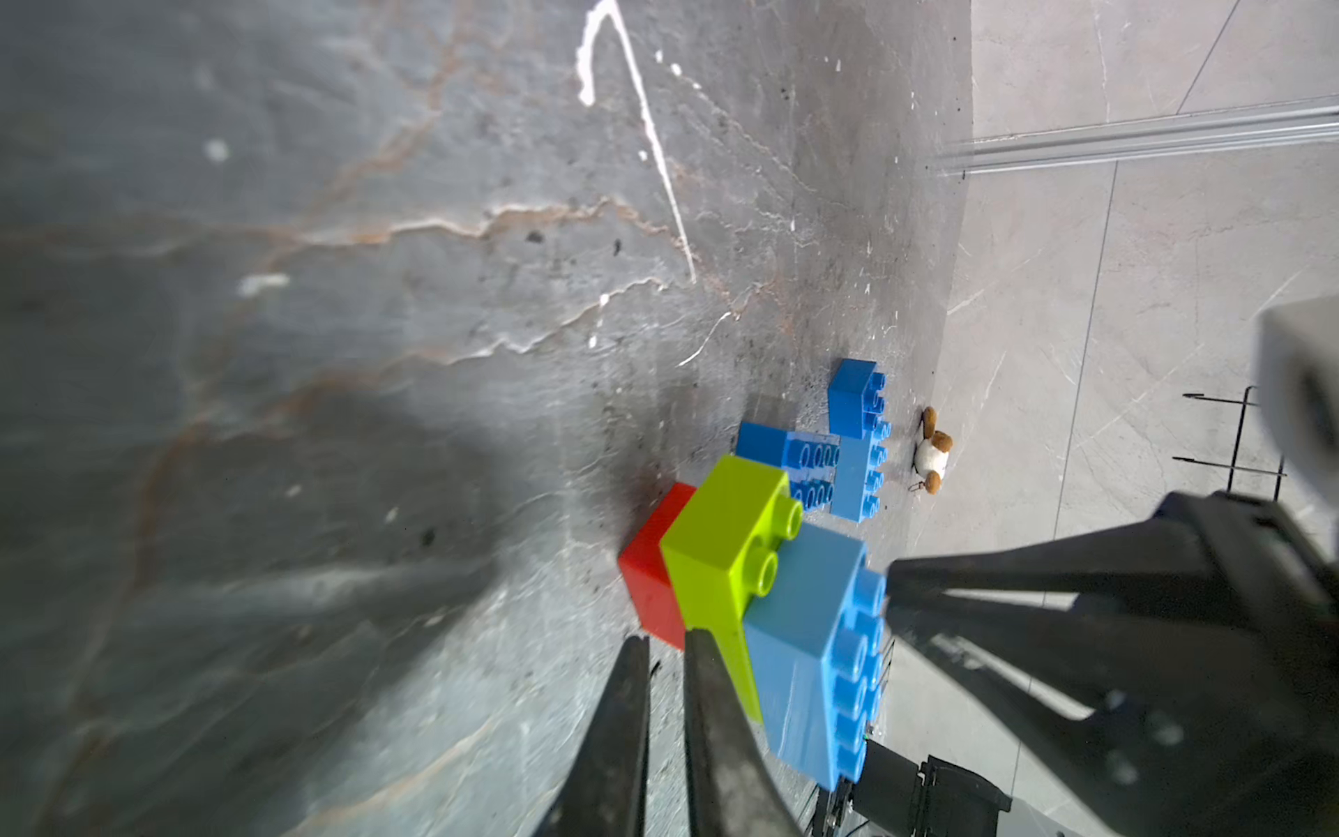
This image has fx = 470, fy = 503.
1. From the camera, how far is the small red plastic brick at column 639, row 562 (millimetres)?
127 millimetres
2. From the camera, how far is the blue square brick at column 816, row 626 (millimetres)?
107 millimetres
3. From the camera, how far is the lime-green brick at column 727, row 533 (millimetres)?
108 millimetres
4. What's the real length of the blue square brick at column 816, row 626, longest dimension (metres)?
0.069 metres
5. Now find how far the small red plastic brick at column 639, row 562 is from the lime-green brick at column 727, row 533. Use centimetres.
3.1 centimetres
